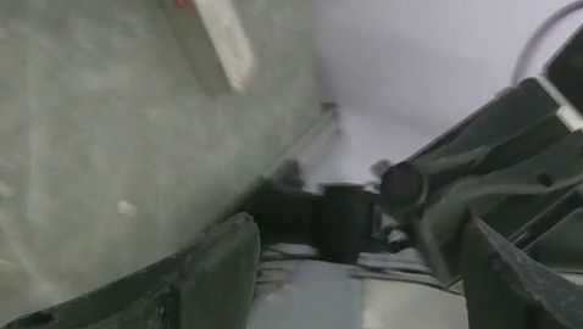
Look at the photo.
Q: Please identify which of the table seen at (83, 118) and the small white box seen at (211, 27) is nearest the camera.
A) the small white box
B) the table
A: B
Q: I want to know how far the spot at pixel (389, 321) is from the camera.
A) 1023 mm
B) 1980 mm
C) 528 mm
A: A
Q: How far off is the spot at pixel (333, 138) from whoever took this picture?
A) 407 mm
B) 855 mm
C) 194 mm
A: B
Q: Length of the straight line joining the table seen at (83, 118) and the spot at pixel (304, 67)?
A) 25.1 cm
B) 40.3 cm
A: B
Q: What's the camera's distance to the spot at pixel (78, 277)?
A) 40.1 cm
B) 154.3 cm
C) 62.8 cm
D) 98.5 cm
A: A
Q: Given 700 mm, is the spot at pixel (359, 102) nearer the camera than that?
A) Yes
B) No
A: B
